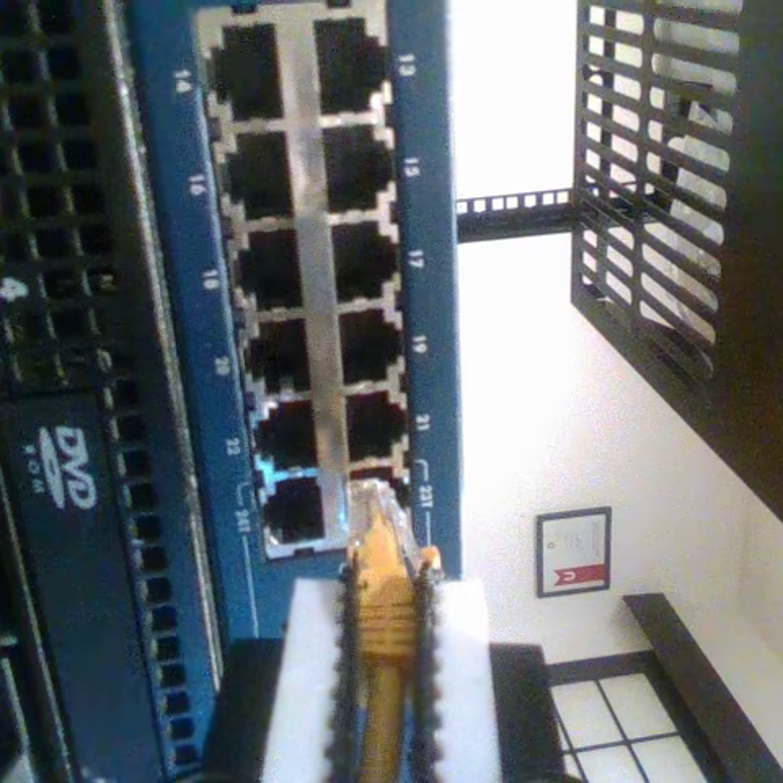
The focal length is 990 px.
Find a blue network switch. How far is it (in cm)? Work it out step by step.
Location: (426, 245)
Edge pixels: (175, 321), (454, 310)
Span in the image = √((454 − 175)² + (321 − 310)²) = 279 px
Physical span ≈ 4.3 cm
Depth = focal length × physical span ÷ span in the image = 990 × 4.3 ÷ 279 = 15.3 cm
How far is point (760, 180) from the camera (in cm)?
35.8
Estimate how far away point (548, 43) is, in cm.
246.6
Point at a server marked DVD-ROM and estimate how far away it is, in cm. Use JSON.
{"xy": [77, 491], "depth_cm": 14.5}
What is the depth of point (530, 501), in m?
3.936
